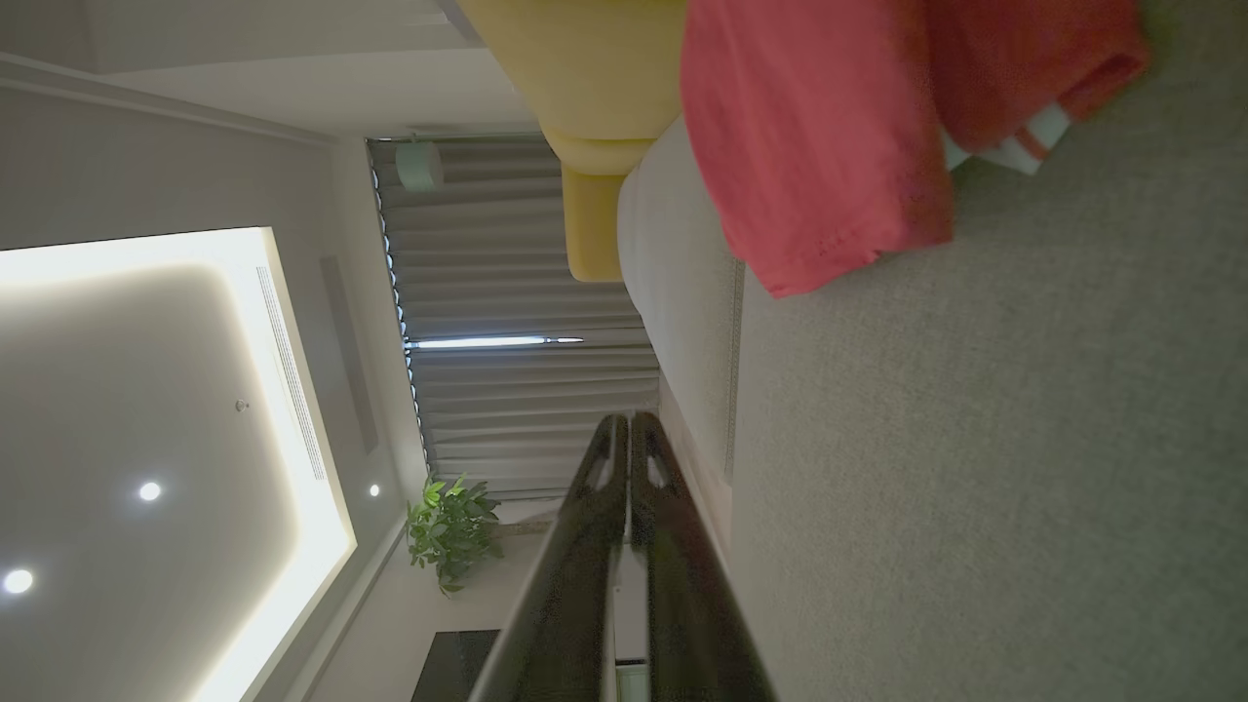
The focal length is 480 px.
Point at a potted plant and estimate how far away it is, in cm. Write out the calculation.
Pixel: (452, 518)
Opposite edges: (407, 540), (491, 533)
Size in the image = √((491 - 407)² + (540 - 533)²) = 84 px
Actual size ≈ 57.3 cm
Depth = focal length × actual size / size in the image = 480 × 57.3 / 84 = 327.4 cm
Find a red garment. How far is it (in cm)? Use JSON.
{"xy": [816, 94], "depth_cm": 13.9}
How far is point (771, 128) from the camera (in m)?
0.174
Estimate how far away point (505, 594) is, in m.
3.203
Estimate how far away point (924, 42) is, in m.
0.102
